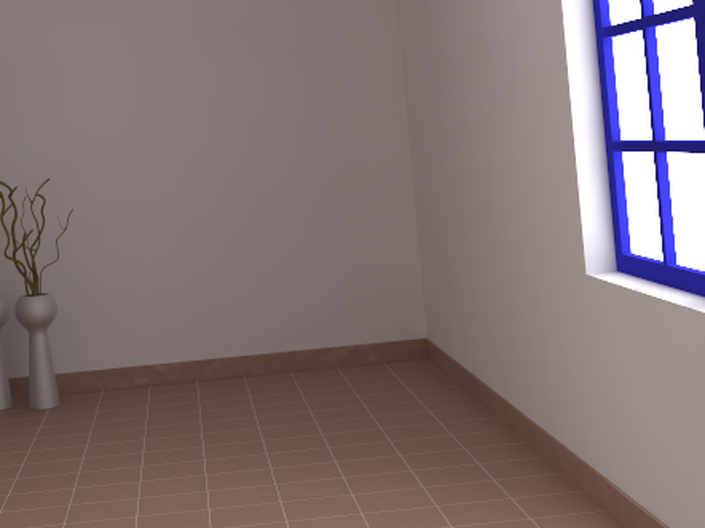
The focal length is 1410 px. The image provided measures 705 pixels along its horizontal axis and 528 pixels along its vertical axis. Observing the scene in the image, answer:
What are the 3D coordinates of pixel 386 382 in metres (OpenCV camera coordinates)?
(0.16, 0.55, 6.77)

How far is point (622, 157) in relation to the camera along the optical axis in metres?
4.27

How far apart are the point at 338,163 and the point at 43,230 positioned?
1537 millimetres

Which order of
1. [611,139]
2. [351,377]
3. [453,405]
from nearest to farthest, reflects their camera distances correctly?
[611,139] < [453,405] < [351,377]

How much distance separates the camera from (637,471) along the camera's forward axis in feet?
13.3

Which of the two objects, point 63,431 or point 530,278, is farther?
point 63,431

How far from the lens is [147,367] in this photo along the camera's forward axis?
7187 mm

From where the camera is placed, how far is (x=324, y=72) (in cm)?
718

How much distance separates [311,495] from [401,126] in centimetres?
287

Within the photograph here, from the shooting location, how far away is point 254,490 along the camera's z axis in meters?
4.94

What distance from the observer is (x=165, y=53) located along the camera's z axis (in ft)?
23.2

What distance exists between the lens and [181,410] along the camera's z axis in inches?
254

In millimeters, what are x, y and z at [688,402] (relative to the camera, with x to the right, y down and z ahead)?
(818, 334, 3586)

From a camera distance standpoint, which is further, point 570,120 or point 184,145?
point 184,145

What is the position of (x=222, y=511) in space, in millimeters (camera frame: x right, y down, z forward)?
(-428, 804, 4697)

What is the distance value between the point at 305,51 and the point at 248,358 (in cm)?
159

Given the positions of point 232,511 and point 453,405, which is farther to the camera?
point 453,405

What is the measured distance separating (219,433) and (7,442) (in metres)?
0.93

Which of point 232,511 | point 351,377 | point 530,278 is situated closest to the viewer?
point 232,511

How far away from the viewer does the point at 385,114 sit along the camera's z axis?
7.23m

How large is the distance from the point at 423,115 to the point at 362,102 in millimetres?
530

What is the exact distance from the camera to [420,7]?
6.56m

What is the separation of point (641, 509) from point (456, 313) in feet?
8.22
